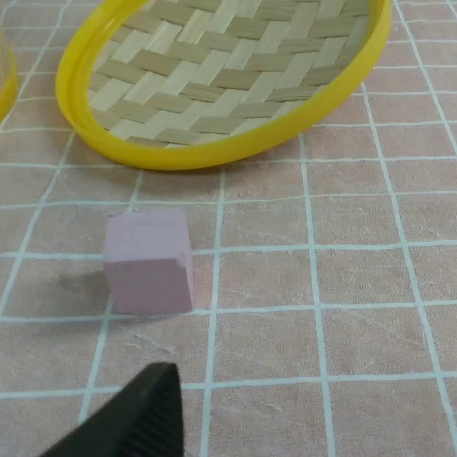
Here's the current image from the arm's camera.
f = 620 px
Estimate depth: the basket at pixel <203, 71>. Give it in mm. I'd say 414 mm.
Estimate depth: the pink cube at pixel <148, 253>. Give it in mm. I'd say 261 mm.
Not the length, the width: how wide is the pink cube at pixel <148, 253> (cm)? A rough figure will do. Just about 4 cm.
